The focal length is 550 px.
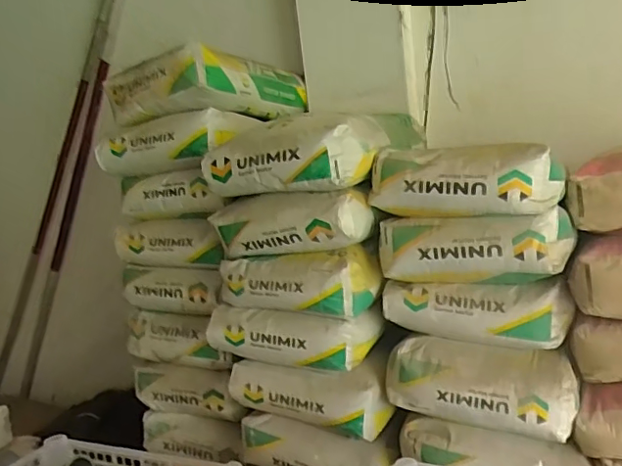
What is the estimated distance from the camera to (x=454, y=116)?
1506 millimetres

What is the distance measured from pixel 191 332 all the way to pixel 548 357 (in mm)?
828

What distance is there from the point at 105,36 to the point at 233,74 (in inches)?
41.35

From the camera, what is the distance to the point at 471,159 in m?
1.032

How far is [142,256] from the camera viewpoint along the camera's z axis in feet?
4.699

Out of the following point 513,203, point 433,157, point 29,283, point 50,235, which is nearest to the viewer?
point 513,203

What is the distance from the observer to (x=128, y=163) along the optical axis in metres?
1.412

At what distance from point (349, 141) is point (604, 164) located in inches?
18.49

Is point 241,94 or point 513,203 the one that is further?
point 241,94

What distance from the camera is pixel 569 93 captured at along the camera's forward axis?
147.1cm

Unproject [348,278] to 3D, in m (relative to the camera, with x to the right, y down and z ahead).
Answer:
(0.075, 0.092, 1.102)

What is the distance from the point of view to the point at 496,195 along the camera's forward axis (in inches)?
38.46

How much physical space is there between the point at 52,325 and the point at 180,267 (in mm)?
1511

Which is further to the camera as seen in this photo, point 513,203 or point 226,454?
point 226,454

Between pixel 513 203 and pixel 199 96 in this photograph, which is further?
pixel 199 96

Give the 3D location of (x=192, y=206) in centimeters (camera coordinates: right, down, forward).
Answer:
(-29.8, -6.8, 137.5)

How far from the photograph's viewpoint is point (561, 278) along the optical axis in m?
1.006

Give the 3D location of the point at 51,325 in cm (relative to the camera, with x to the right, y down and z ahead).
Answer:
(-120.7, 43.0, 254.2)

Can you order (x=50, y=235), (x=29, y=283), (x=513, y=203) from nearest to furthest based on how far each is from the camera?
(x=513, y=203)
(x=50, y=235)
(x=29, y=283)

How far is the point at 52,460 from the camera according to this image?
2.051 ft

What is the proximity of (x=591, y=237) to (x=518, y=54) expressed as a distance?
0.664 meters

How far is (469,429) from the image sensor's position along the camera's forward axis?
103.2cm

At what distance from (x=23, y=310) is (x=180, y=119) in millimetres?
1757
